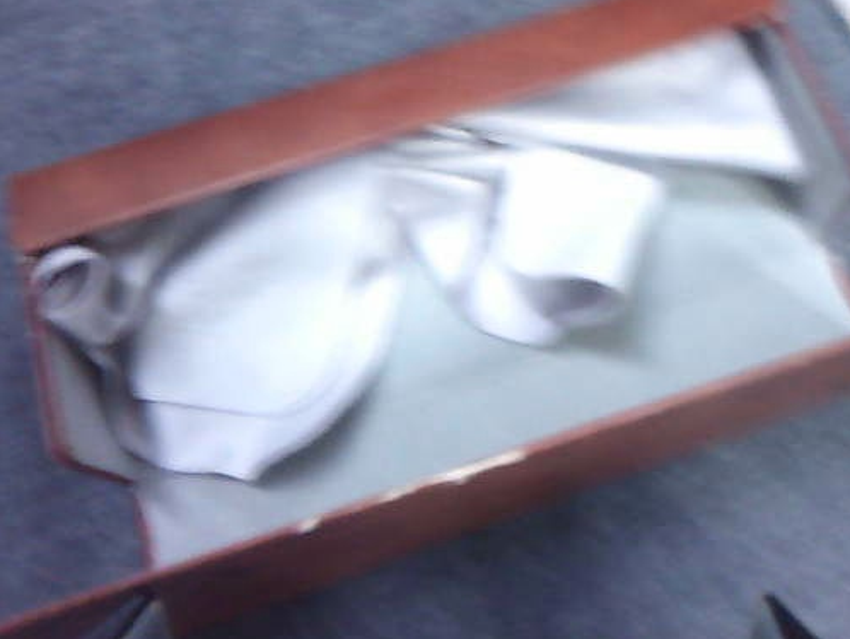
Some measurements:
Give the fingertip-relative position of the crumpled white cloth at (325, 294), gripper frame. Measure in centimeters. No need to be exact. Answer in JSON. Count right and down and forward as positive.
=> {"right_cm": -3, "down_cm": 0, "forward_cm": 7}
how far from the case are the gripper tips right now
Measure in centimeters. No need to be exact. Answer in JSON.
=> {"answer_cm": 10}
